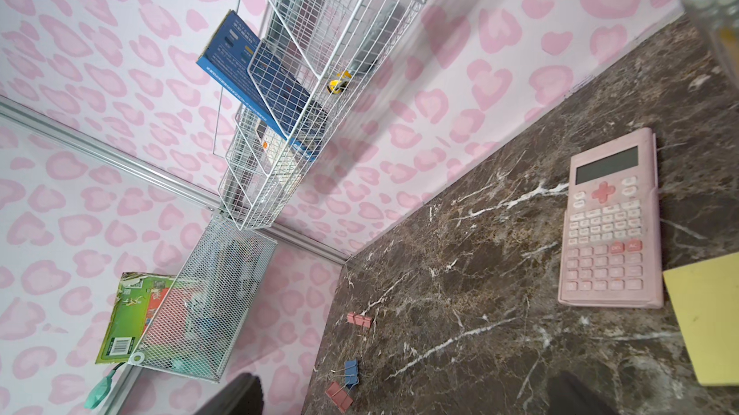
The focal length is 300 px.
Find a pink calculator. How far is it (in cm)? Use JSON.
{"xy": [611, 225], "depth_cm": 27.5}
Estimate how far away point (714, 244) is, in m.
0.222
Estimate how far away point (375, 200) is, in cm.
75.2
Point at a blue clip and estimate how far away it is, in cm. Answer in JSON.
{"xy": [350, 366], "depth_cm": 61.6}
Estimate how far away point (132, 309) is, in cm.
65.7
